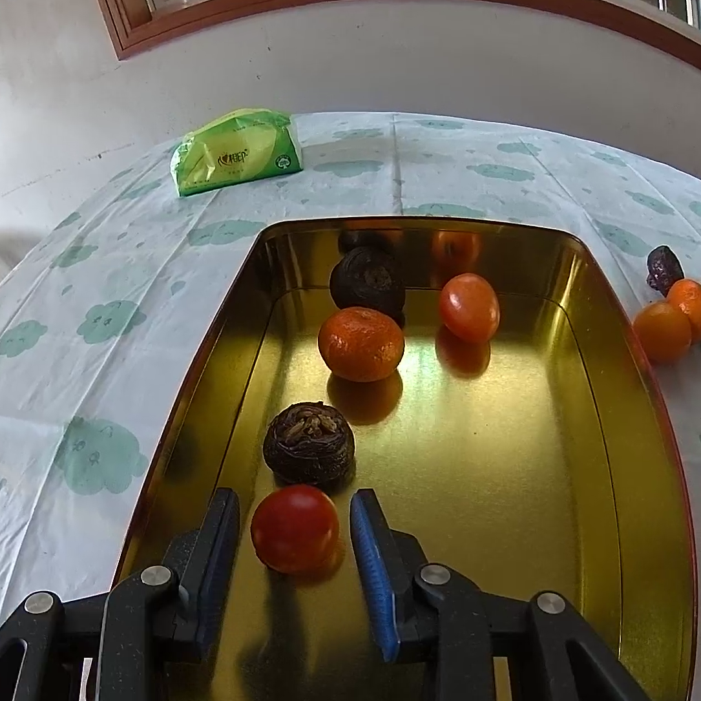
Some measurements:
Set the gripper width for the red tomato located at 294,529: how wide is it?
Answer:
0.029 m
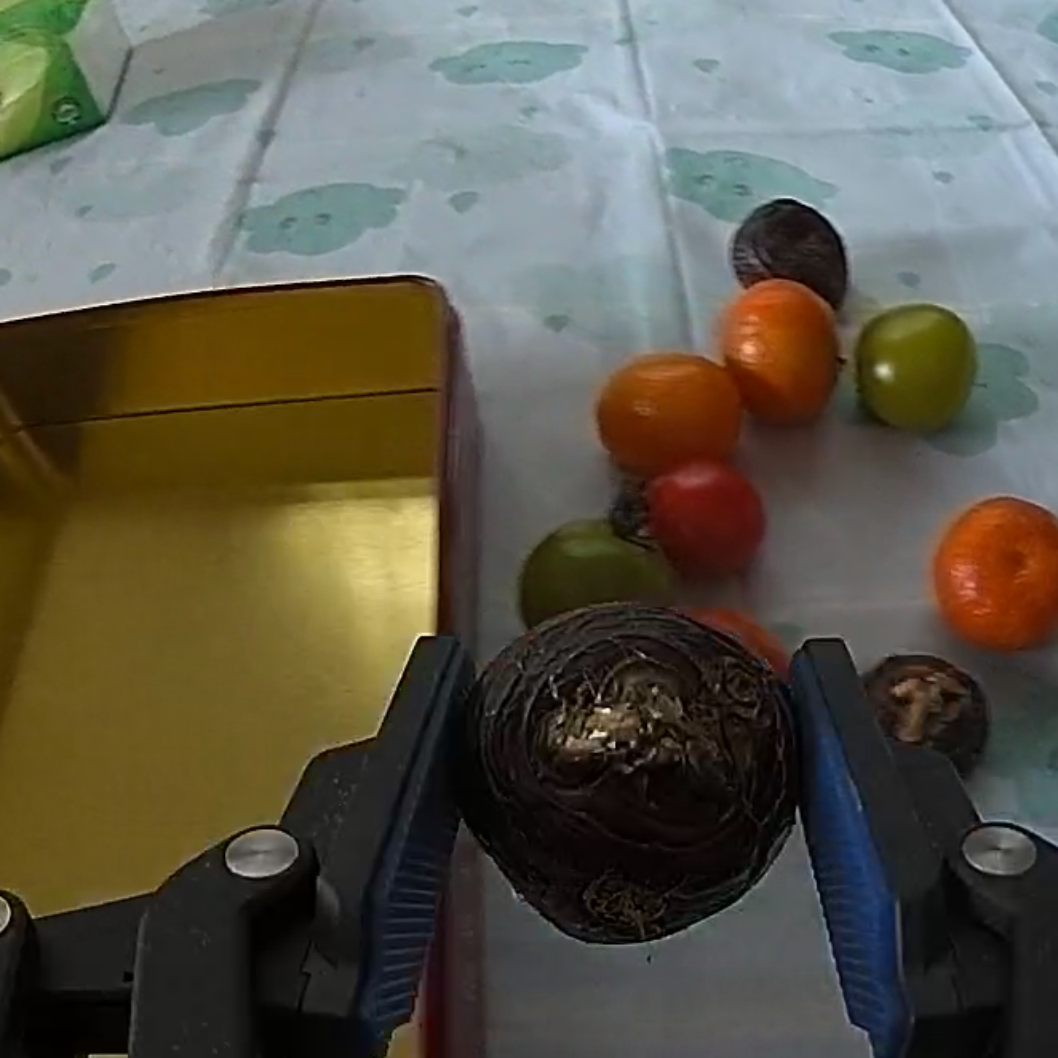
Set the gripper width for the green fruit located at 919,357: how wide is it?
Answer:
0.034 m
